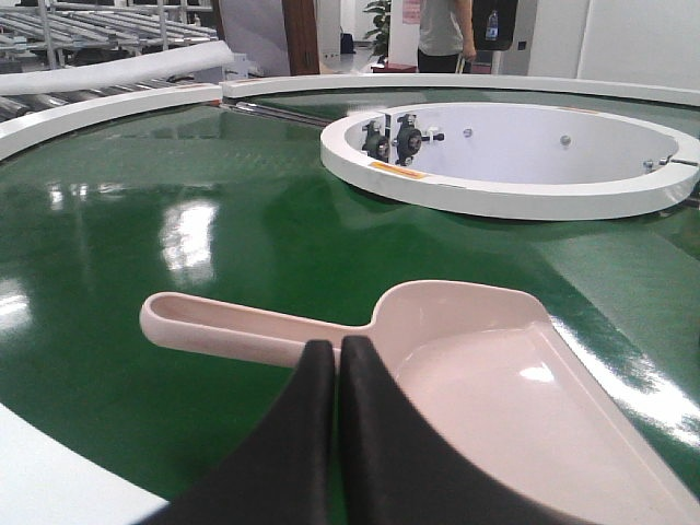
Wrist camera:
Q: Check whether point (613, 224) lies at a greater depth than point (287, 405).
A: Yes
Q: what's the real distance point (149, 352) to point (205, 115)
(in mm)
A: 908 mm
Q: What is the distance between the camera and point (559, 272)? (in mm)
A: 513 mm
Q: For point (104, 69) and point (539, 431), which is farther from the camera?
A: Point (104, 69)
